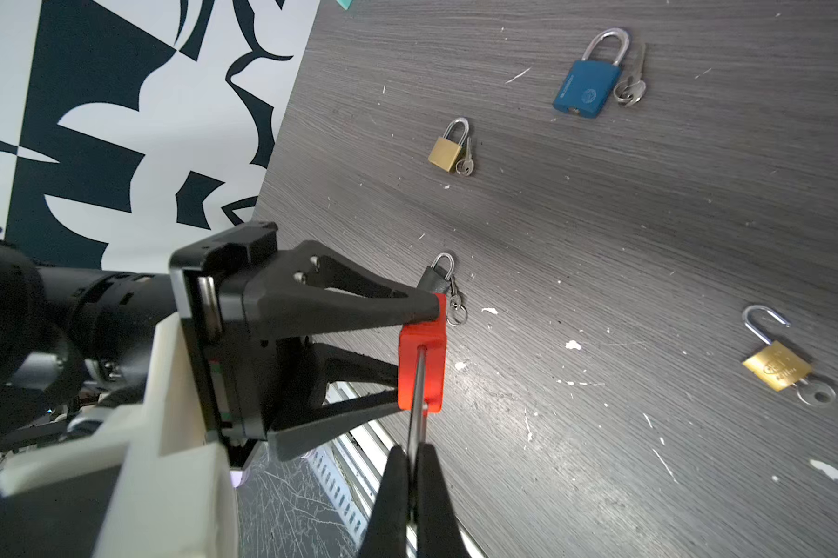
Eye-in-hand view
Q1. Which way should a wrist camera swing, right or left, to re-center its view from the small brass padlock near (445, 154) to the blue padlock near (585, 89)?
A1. right

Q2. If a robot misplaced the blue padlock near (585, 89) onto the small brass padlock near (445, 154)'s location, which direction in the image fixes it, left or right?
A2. right

